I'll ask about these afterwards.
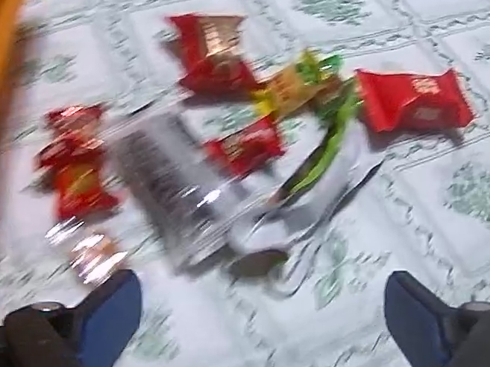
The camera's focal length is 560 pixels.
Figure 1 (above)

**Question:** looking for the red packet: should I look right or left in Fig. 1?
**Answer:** Right.

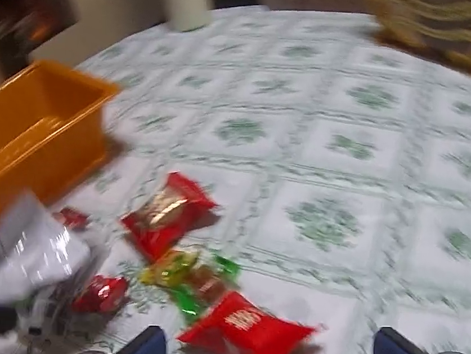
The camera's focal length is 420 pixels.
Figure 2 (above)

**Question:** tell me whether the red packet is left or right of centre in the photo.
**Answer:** Left.

